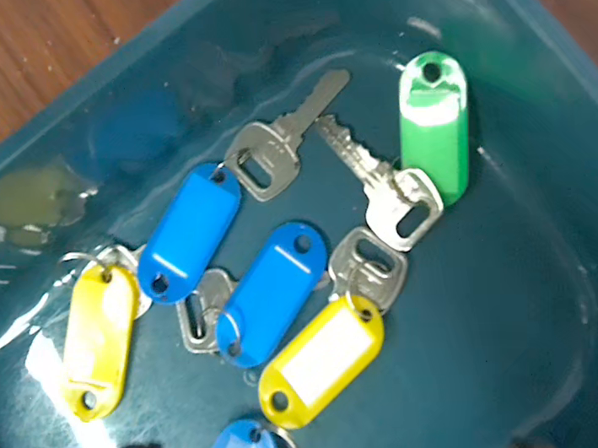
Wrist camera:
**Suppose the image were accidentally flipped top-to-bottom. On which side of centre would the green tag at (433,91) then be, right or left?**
Right

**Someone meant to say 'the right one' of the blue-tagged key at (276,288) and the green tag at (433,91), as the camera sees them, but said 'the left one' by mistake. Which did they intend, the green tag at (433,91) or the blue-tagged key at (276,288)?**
The green tag

